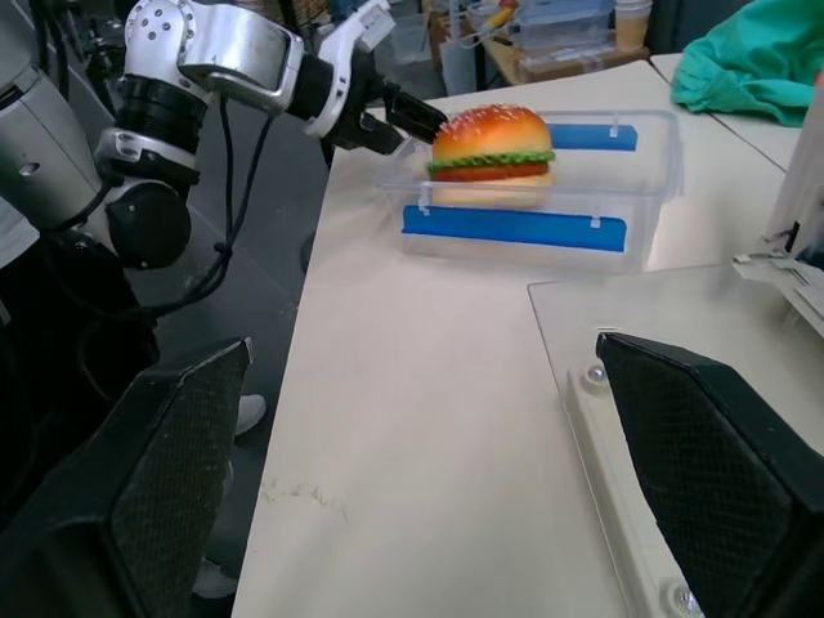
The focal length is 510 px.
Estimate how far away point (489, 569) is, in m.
0.212
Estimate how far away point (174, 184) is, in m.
0.371
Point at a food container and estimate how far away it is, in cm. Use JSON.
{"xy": [496, 228], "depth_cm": 34.3}
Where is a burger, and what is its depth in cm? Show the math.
Pixel: (493, 144)
Endpoints: (434, 140), (551, 148)
Size in the image = sqrt((551 - 434)**2 + (148 - 140)**2) = 117 px
Physical size ~ 8.5 cm
Depth = focal length * physical size / size in the image = 510 * 8.5 / 117 = 37.1 cm
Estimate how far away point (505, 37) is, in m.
1.308
